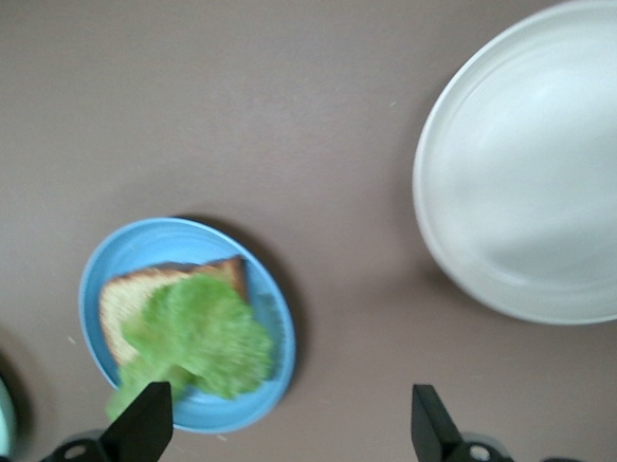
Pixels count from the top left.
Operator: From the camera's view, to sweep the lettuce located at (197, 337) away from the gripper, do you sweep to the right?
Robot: no
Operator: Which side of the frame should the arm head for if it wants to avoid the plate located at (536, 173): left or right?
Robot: left
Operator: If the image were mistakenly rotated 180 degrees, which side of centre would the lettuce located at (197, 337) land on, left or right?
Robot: right
